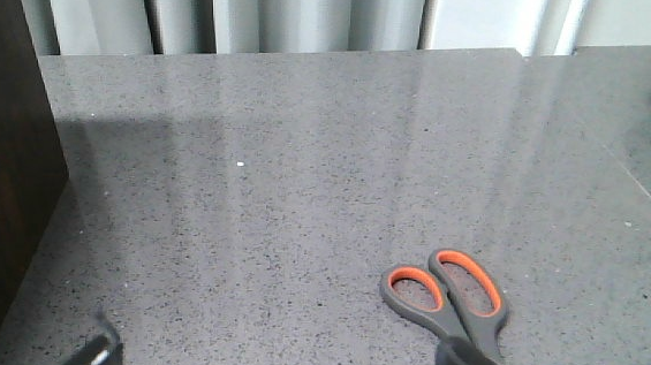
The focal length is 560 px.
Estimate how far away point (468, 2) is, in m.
0.682
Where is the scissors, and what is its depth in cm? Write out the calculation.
Position in the image: (452, 318)
Endpoints: (401, 266), (503, 325)
Apparent size = √((503 - 401)² + (325 - 266)²) = 118 px
Physical size ≈ 7.5 cm
Distance = focal length · physical size / apparent size = 560 · 7.5 / 118 = 35.6 cm
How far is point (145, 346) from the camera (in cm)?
35.6
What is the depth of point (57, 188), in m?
0.463
